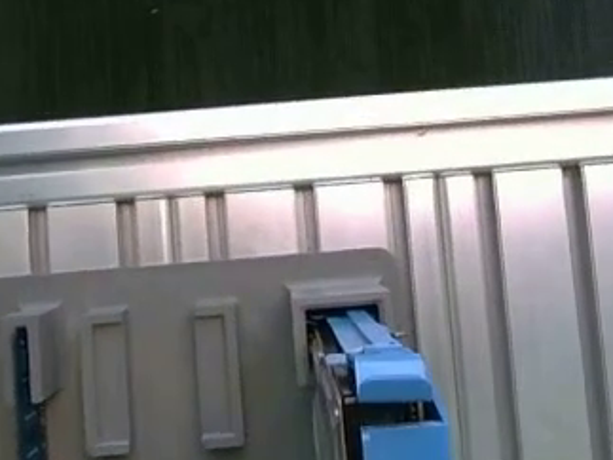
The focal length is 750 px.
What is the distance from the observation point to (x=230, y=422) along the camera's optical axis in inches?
12.45

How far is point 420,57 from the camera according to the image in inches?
42.78

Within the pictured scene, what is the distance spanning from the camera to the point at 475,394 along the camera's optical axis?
0.34 m

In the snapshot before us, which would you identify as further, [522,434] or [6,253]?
[522,434]

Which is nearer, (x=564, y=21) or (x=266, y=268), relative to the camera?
(x=266, y=268)

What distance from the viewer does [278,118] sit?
0.33 m

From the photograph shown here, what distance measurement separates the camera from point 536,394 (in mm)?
339

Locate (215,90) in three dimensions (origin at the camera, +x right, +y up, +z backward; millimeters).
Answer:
(-133, 204, -1080)

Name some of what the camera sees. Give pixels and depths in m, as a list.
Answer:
- holder (148, 331): 0.318 m

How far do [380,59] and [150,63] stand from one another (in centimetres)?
33.7

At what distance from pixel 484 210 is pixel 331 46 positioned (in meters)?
0.79

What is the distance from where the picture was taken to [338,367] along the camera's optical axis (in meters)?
0.20

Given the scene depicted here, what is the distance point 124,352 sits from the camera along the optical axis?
1.025ft

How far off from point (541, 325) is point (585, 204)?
57 mm

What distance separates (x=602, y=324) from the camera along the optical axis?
339mm

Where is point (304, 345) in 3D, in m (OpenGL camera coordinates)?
(-0.001, -0.044, -0.296)

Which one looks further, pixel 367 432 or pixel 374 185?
pixel 374 185

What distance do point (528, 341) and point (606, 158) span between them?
0.09 meters
